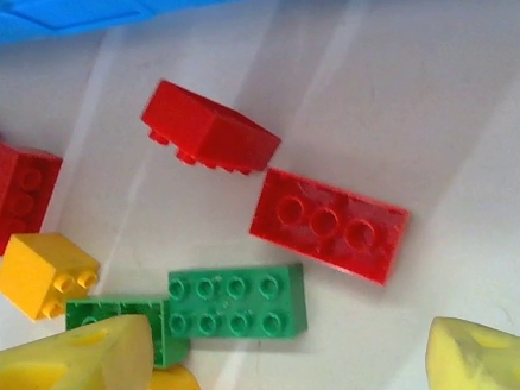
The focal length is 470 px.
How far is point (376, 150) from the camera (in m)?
0.214
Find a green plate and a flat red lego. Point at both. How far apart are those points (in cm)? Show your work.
Green plate: pixel (236, 301), depth ≈ 21.2 cm
Flat red lego: pixel (328, 224), depth ≈ 19.9 cm
Difference across the image ≈ 5.4 cm
Depth difference = 21.2 - 19.9 = 1.3 cm
Distance = √(difference across the image² + depth difference²) = √(5.4² + 1.3²) = 5.6 cm
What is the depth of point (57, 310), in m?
0.249
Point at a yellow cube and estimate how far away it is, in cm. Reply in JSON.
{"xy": [46, 272], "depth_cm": 24.1}
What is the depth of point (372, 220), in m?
0.192
